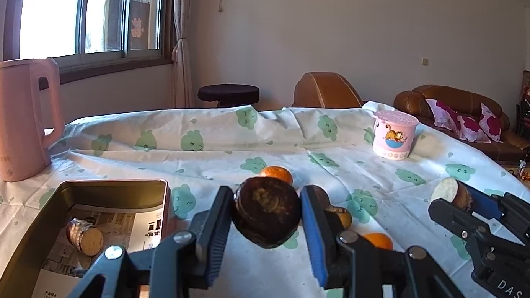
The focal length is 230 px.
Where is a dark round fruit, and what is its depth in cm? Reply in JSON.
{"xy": [266, 215], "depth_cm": 10.1}
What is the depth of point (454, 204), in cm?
12.4
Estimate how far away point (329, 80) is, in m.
1.502
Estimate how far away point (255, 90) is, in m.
2.143
